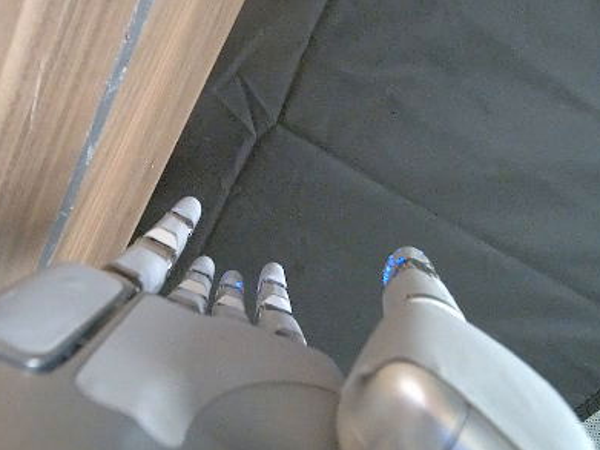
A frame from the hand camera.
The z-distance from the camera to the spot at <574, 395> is 0.675 metres.
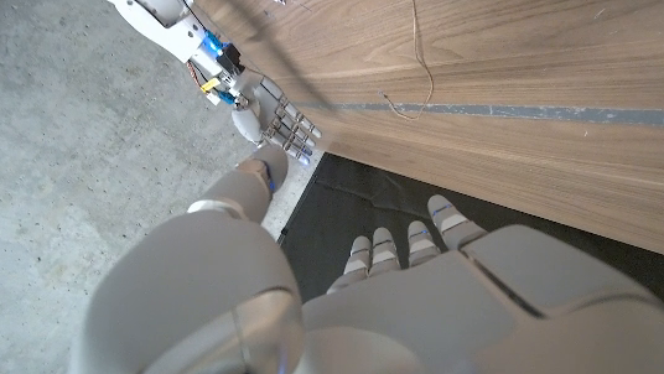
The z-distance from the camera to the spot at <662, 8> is 0.183 metres.
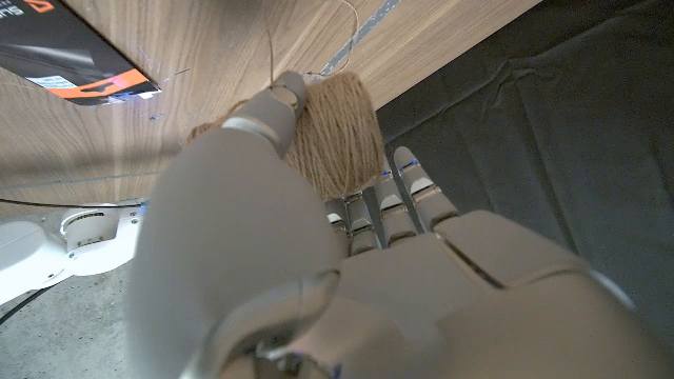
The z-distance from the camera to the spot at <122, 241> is 0.356 metres.
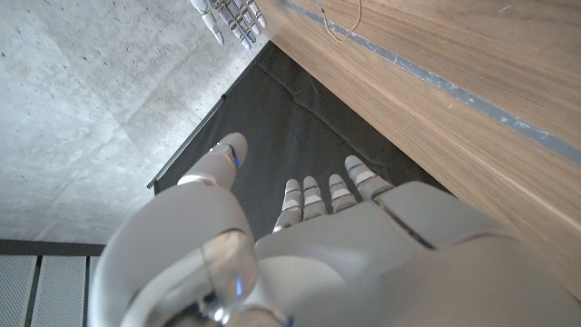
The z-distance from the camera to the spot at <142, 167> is 1.113 metres.
